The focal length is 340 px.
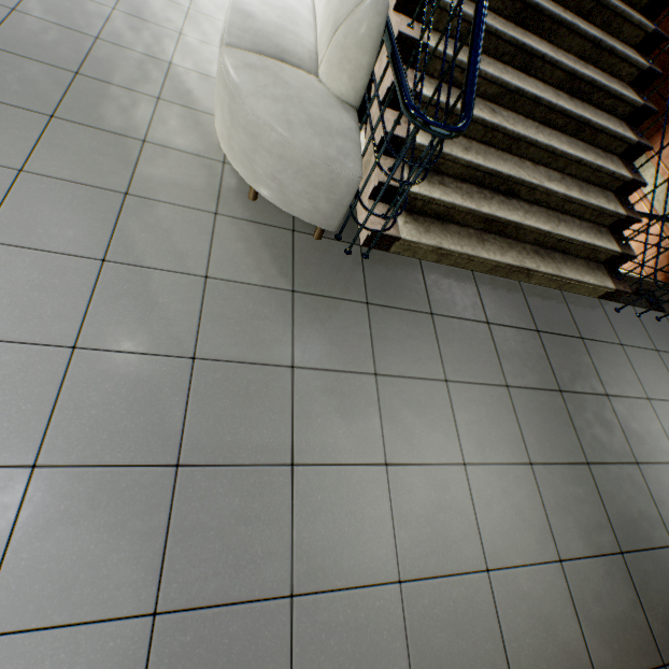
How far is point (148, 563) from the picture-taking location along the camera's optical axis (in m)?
1.29

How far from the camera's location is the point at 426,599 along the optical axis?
156 cm

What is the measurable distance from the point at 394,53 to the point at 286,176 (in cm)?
86

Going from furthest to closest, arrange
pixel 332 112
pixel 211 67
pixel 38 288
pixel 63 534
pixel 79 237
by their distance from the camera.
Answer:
1. pixel 211 67
2. pixel 332 112
3. pixel 79 237
4. pixel 38 288
5. pixel 63 534

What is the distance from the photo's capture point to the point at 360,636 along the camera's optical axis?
4.65 ft

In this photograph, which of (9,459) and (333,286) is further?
(333,286)

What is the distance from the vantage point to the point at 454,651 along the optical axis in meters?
1.51

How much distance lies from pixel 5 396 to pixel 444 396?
214 cm

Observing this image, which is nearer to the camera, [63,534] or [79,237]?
[63,534]

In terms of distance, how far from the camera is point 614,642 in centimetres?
178

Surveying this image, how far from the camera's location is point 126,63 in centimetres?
253

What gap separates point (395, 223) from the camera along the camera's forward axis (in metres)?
2.28

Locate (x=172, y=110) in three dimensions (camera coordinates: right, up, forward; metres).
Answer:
(-1.17, 1.62, 2.48)

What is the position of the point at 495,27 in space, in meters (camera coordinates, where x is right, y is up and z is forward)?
(1.20, 2.30, 2.56)

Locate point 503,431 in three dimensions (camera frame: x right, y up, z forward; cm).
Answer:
(107, -61, 216)

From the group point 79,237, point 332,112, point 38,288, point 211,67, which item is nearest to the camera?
point 38,288

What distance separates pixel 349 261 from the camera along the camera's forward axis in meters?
2.38

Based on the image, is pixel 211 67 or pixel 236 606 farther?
pixel 211 67

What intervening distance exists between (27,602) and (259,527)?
77cm

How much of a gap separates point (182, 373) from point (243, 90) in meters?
1.54

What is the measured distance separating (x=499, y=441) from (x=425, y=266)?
4.38 ft

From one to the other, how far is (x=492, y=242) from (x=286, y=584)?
2.69 metres

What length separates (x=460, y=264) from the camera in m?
2.75
